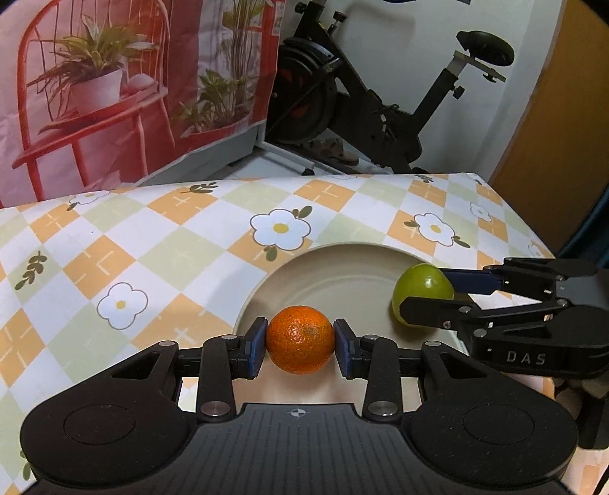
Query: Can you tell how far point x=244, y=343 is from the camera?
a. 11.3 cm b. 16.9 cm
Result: a. 11.3 cm
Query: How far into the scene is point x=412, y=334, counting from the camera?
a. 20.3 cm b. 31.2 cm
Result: a. 20.3 cm
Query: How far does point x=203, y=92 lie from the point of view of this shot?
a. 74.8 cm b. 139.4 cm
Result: a. 74.8 cm
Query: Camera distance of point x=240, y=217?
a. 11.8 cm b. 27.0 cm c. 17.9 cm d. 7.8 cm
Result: b. 27.0 cm
